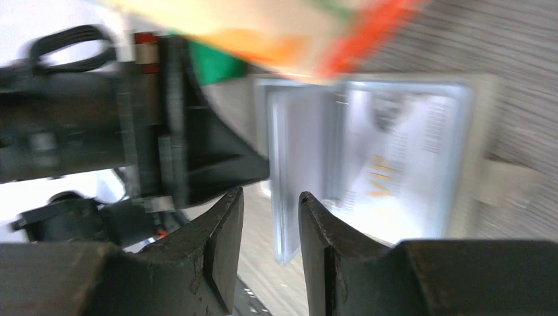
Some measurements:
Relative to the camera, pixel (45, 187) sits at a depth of 543 mm.
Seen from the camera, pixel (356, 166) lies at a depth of 182 mm.
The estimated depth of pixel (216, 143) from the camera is 189 mm.
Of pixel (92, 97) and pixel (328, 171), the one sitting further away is pixel (328, 171).
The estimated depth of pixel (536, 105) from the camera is 122 mm.
